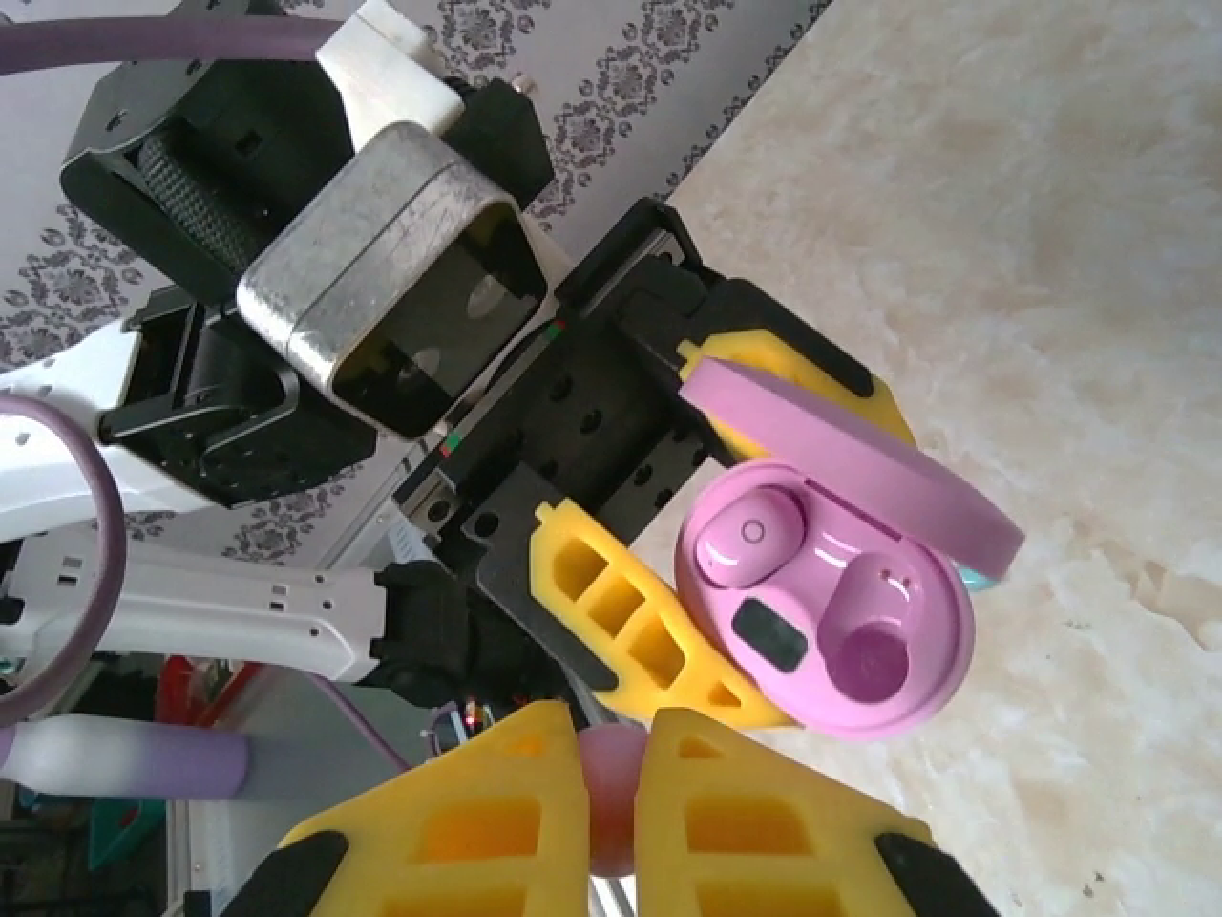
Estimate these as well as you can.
Q: If a list named the pink earbud at column 757, row 533 as the compact one and the pink case at column 812, row 568 as the bulky one, would the list contain an error?
A: no
Q: Would a positive result for the width of the pink earbud at column 757, row 533 minus the width of the pink case at column 812, row 568 indicate a calculation mistake?
A: yes
Q: Moving the lid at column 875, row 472 the greatest distance sideways to touch a side border, which border, left or right, would it touch?
A: left
Q: Seen through the back of a slide of this image, which side holds the lid, left or right?
A: left
Q: Which side of the pink case at column 812, row 568 would you tap to send it toward the middle of the picture, right or left?
A: right
